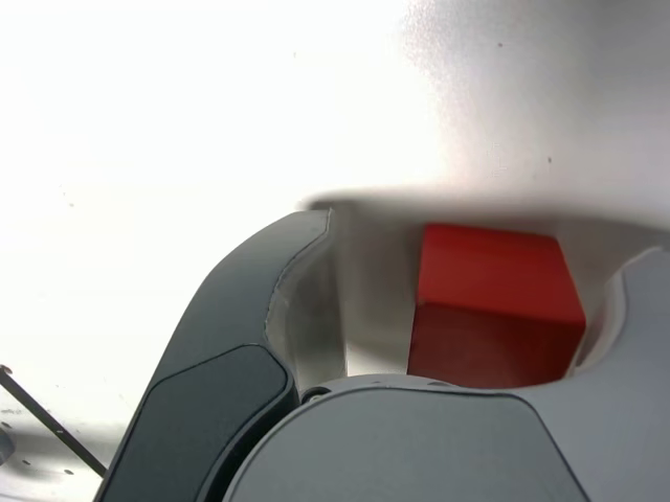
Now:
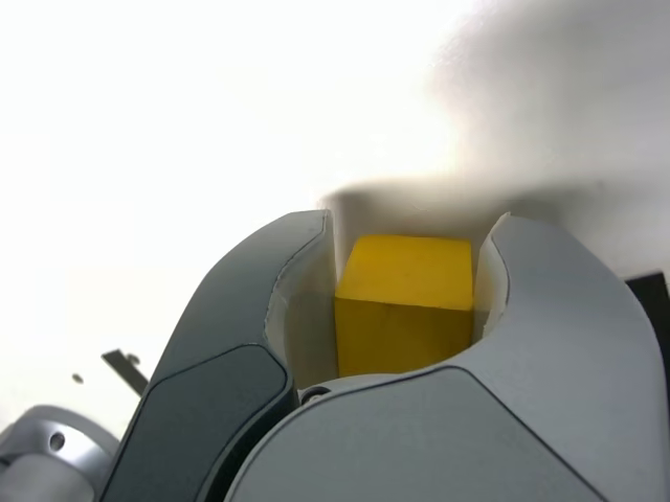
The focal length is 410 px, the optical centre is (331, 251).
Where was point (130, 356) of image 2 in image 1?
[3, 366]
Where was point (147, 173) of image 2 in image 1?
[14, 250]
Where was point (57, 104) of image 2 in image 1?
out of view
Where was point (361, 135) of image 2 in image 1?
[185, 276]
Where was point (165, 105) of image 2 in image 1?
[28, 211]
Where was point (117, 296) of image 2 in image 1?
out of view
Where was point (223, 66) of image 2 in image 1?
[75, 202]
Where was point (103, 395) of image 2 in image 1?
out of view
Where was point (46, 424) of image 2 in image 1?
out of view
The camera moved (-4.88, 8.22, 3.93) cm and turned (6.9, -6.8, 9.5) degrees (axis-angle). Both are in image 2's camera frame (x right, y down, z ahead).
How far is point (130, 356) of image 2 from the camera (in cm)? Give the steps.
Match in image 1: (3, 366)
Lens distortion: small
Without the rotation = (3, 366) rotated by (-6.9, 6.8, -9.5) degrees = (89, 457)
Disparity in y = 457 - 356 = 101 px
Pixels from centre = 457 - 251 = 206 px
Depth = (focal length * move down - pixels from centre * move ahead) / disparity = (410 * 8.22 - 206 * 3.93) / 101 = (3370.2 - 809.58) / 101 = 2560.62 / 101 = 25.4 cm
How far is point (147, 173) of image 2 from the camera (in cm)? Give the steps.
Match in image 1: (14, 250)
Lens distortion: small
Without the rotation = (14, 250) rotated by (-6.9, 6.8, -9.5) degrees = (89, 343)
Disparity in y = 343 - 173 = 170 px
Pixels from centre = 343 - 251 = 92 px
Depth = (focal length * move down - pixels from centre * move ahead) / disparity = (410 * 8.22 - 92 * 3.93) / 170 = (3370.2 - 361.56) / 170 = 3008.64 / 170 = 17.7 cm
